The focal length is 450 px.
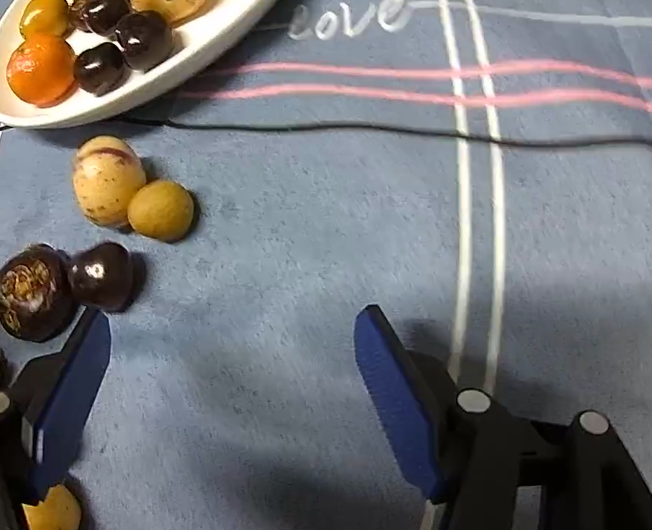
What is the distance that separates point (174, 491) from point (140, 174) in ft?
0.441

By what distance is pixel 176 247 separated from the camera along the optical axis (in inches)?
7.22

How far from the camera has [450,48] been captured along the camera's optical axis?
0.176 meters

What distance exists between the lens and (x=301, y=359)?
6.15 inches

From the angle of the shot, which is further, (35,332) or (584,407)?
(35,332)

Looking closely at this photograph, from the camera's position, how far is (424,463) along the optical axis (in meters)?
0.079

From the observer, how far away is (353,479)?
13.8cm

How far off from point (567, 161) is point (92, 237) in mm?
214

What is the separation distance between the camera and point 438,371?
9.9 centimetres

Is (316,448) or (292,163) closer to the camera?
(316,448)

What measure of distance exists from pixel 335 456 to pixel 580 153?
140 mm

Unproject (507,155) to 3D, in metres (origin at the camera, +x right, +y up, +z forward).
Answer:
(0.071, 0.039, 0.158)

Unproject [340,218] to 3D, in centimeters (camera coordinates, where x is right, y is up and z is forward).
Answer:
(0.5, 1.8, 16.9)

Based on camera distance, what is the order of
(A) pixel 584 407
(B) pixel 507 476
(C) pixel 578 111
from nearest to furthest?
(B) pixel 507 476 < (A) pixel 584 407 < (C) pixel 578 111

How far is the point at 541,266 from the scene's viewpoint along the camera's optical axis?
146 mm

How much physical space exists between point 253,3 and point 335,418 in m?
0.178

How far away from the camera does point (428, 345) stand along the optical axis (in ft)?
0.491

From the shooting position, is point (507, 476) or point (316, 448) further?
point (316, 448)

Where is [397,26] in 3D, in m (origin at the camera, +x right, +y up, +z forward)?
(0.038, 0.111, 0.188)

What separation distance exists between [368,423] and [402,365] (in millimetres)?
56

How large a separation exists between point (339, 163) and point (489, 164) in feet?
0.198

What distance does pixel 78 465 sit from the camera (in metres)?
0.157

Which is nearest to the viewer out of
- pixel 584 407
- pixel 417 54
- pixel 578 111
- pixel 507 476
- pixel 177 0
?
pixel 507 476
